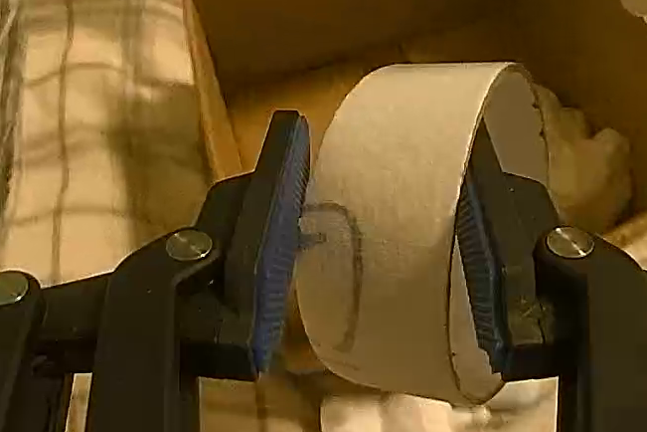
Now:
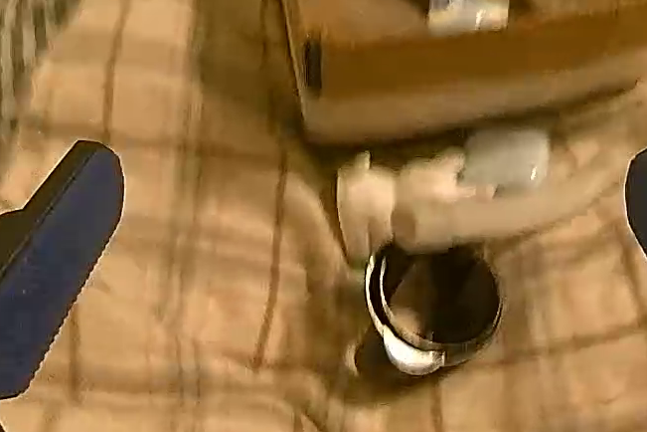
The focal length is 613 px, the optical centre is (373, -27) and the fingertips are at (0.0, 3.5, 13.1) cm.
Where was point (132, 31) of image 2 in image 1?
[68, 258]
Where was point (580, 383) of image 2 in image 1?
out of view
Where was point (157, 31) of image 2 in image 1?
[94, 255]
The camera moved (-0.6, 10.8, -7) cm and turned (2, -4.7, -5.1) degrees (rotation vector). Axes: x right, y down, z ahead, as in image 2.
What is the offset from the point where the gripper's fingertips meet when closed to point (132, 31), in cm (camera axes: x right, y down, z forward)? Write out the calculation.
In image 1: (68, 258)
Lens distortion: too large to triangulate
Depth by eye ≈ 32.0 cm
Right of the camera ≈ -13.3 cm
Down from the camera ≈ 3.2 cm
Offset = (right, down, depth) - fingertips = (-13.3, 3.2, 32.0) - (0.0, 3.5, 13.1) = (-13.3, -0.3, 18.9) cm
If I closed now, would that point be between the fingertips? no
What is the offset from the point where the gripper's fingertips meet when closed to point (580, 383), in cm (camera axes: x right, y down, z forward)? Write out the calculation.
In image 1: out of view, so can't triangulate
Depth by eye ≈ 19.2 cm
Right of the camera ≈ 8.2 cm
Down from the camera ≈ 16.2 cm
Offset = (right, down, depth) - fingertips = (8.2, 16.2, 19.2) - (0.0, 3.5, 13.1) = (8.2, 12.7, 6.1) cm
If I closed now, would that point be between the fingertips? no
